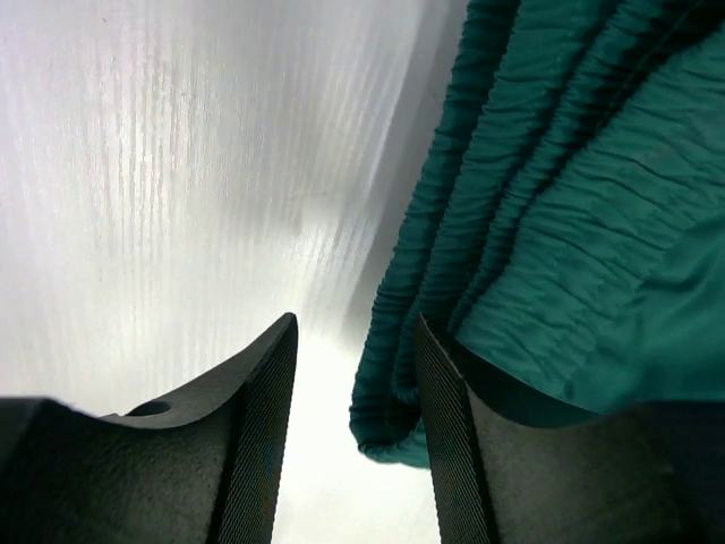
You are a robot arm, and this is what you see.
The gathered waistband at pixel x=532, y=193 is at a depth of 15.0 cm.
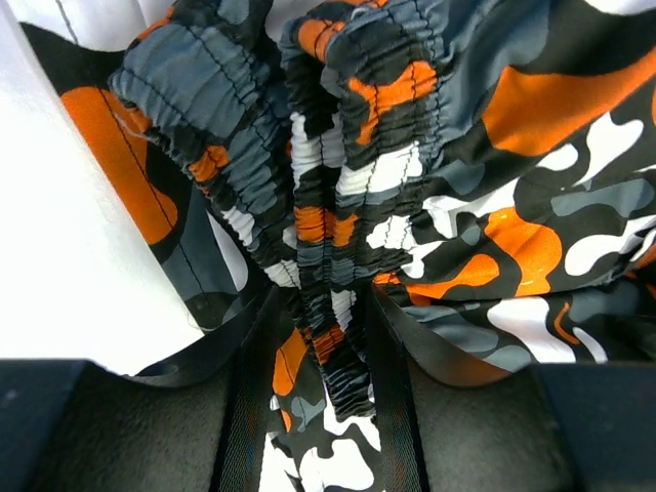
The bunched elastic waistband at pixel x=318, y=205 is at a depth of 10.9 cm.
